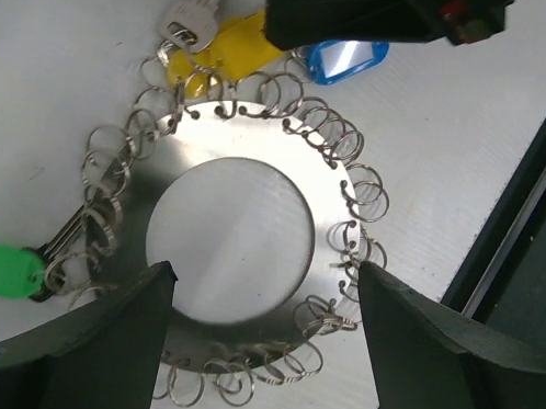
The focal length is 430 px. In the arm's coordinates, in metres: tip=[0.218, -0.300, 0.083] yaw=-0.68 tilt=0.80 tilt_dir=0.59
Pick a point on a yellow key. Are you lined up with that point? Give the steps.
Yellow key: pixel (240, 49)
Spot straight below the gripper: (226, 239)
Offset right in the picture: about 0.007 m
Offset up in the picture: about 0.090 m
Picture right, in the arm's axes = (cos(yaw), sin(yaw)) = (cos(-0.68), sin(-0.68)) = (0.778, -0.629)
Picture up, in the arm's axes = (-sin(yaw), cos(yaw)) = (0.629, 0.778)
Move = offset right * picture right + offset up * picture up = 0.007 * (0.778, -0.629) + 0.090 * (0.629, 0.778) = (0.062, 0.066) m
New position = tip + move = (0.218, -0.300) + (0.062, 0.066) = (0.280, -0.234) m
Distance to move = sqrt(0.062^2 + 0.066^2) = 0.091 m
Lined up (within 0.02 m)? 0.091 >= 0.02, so no
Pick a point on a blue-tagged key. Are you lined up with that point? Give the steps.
Blue-tagged key: pixel (333, 61)
Spot straight below the gripper: (226, 239)
Offset right in the picture: about 0.054 m
Offset up in the picture: about 0.086 m
Picture right, in the arm's axes = (cos(yaw), sin(yaw)) = (cos(-0.68), sin(-0.68)) = (0.778, -0.629)
Picture up, in the arm's axes = (-sin(yaw), cos(yaw)) = (0.629, 0.778)
Move = offset right * picture right + offset up * picture up = 0.054 * (0.778, -0.629) + 0.086 * (0.629, 0.778) = (0.096, 0.033) m
New position = tip + move = (0.218, -0.300) + (0.096, 0.033) = (0.314, -0.267) m
Distance to move = sqrt(0.096^2 + 0.033^2) = 0.102 m
Lined up (within 0.02 m)? 0.102 >= 0.02, so no
